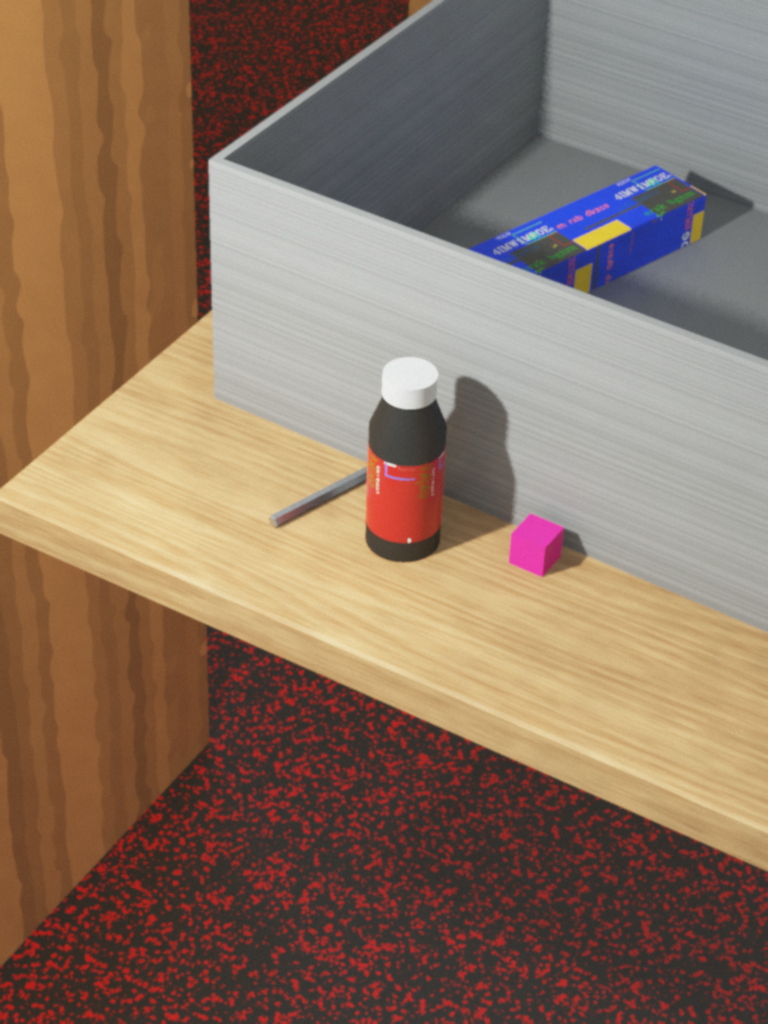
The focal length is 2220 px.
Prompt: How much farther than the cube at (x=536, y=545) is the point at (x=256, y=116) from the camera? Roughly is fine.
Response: 226 centimetres

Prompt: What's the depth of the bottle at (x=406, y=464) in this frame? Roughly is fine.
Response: 122 centimetres

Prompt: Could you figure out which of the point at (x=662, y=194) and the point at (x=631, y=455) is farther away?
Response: the point at (x=662, y=194)

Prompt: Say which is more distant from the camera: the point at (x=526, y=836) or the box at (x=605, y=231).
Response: the point at (x=526, y=836)

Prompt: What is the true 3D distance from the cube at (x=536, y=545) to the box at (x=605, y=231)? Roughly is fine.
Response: 31 centimetres

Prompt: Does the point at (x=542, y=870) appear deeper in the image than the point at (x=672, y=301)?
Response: yes

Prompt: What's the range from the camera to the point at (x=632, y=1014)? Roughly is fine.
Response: 218 centimetres

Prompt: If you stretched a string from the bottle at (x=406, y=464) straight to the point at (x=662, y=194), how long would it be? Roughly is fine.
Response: 39 centimetres

